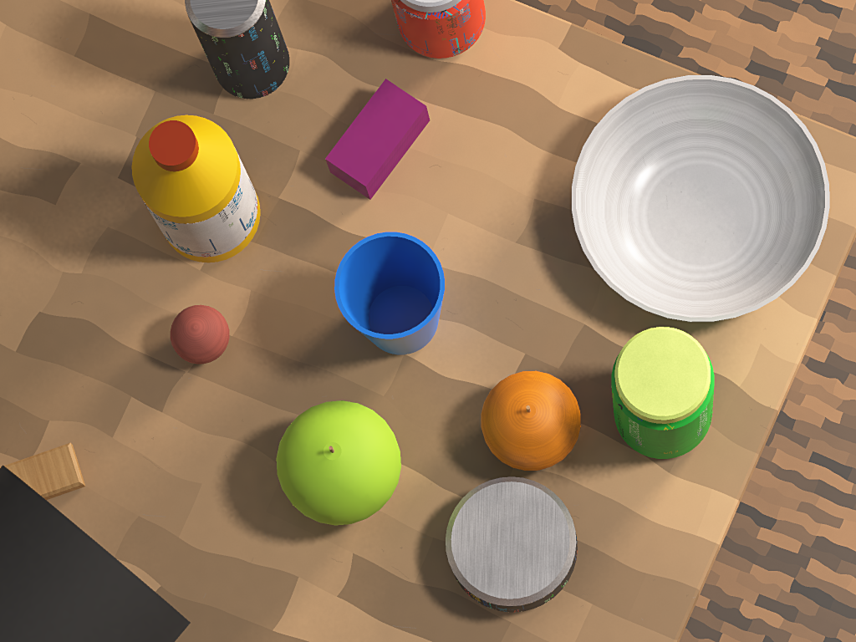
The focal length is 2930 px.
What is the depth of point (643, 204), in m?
1.980
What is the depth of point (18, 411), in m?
1.983
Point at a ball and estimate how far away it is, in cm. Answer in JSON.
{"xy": [200, 334], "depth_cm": 194.6}
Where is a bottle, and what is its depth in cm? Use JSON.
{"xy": [196, 188], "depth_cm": 187.8}
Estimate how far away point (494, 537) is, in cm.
190.0
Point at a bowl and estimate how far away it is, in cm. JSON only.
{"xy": [700, 198], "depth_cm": 197.8}
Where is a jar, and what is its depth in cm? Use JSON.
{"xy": [663, 393], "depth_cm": 183.2}
